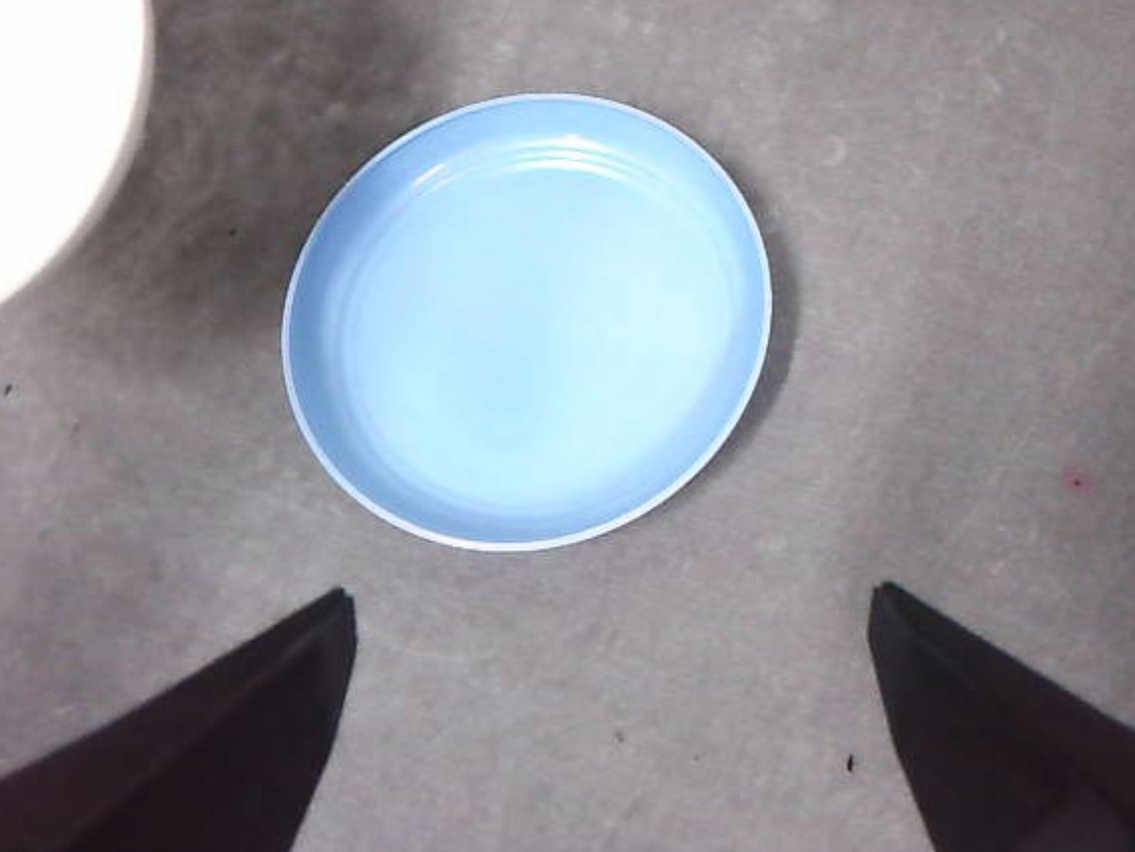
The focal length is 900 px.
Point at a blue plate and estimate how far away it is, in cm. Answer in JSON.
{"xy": [527, 322], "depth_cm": 38.0}
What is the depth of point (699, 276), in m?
0.375
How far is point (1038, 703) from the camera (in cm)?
8.8
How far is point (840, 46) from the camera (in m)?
0.412
